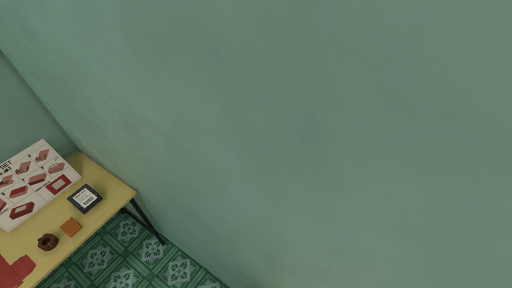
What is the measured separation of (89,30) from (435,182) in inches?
30.47

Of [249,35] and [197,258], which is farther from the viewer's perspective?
[197,258]

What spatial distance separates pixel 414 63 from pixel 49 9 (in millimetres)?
853

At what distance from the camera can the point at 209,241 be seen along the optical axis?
134.4 cm

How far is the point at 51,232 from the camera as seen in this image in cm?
137.1

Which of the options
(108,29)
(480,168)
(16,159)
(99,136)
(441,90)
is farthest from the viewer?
(16,159)

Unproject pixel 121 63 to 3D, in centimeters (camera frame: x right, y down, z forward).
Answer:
(-33.3, -19.9, 64.4)

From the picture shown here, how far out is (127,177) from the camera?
58.12 inches

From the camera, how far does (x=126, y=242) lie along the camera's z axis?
84.20 inches

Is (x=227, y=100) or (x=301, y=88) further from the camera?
(x=227, y=100)

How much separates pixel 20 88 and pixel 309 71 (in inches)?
65.38

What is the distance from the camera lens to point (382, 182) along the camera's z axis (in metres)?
0.408

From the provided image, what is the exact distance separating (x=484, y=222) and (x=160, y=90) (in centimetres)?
64.3

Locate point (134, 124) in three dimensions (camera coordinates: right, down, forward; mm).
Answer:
(-404, -65, 866)

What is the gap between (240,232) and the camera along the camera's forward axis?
96.4 cm

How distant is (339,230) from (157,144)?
0.618 meters

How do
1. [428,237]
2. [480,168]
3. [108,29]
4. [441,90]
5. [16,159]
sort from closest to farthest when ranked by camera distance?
[441,90]
[480,168]
[428,237]
[108,29]
[16,159]

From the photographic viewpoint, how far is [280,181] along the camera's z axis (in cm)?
57.7

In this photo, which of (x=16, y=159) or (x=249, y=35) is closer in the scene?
(x=249, y=35)

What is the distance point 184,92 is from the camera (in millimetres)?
566

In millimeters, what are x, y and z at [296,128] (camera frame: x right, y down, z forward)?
(68, -26, 440)

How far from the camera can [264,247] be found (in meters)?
0.920

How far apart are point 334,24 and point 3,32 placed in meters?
1.357
